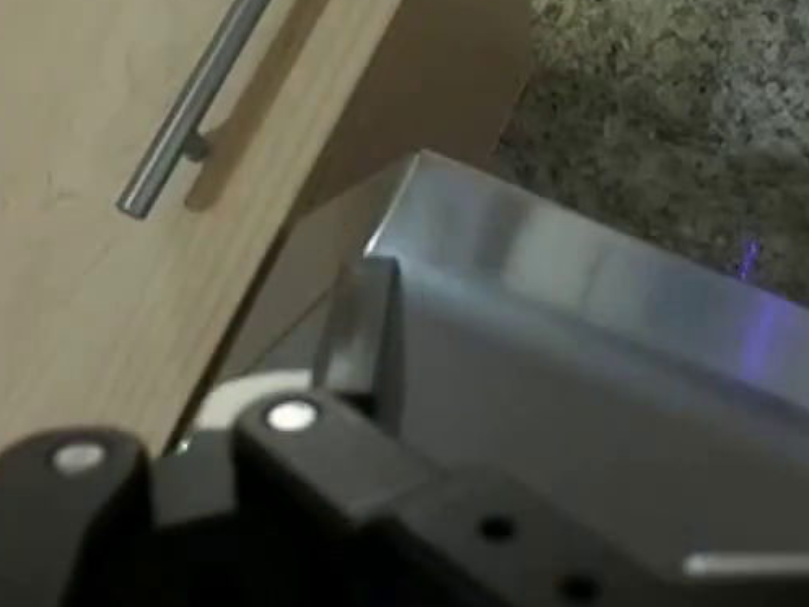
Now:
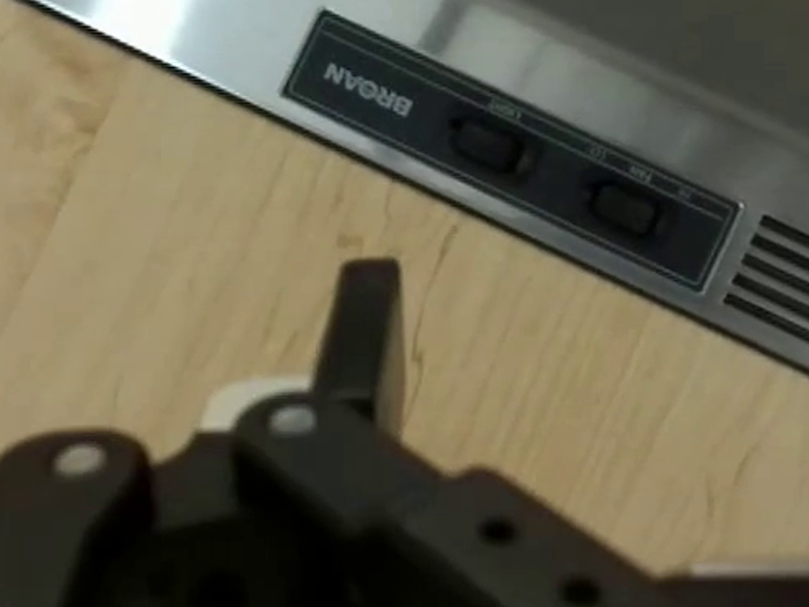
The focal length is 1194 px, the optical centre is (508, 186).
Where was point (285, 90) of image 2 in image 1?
out of view
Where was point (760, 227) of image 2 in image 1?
out of view
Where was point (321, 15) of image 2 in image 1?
out of view
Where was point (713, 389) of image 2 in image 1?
out of view
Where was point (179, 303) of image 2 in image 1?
out of view
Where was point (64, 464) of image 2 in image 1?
on the gripper
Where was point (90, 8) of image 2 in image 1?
out of view
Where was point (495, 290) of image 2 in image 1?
out of view
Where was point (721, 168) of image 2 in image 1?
out of view
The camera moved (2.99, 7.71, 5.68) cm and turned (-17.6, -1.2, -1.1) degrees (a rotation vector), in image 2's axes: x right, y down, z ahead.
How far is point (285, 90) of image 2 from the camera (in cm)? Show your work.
In image 1: out of view, so can't triangulate
Depth ≈ 37.0 cm
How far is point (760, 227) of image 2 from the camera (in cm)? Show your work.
In image 1: out of view, so can't triangulate
Depth ≈ 36.2 cm
